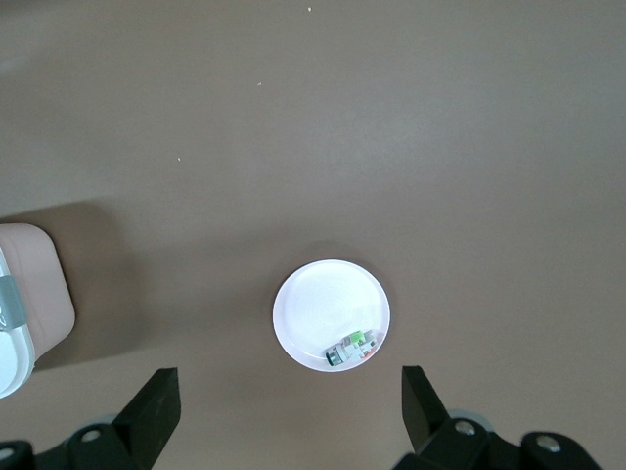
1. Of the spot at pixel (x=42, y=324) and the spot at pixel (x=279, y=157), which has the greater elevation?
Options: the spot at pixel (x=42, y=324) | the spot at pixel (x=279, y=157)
the spot at pixel (x=42, y=324)
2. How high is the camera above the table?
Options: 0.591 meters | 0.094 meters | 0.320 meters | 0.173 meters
0.591 meters
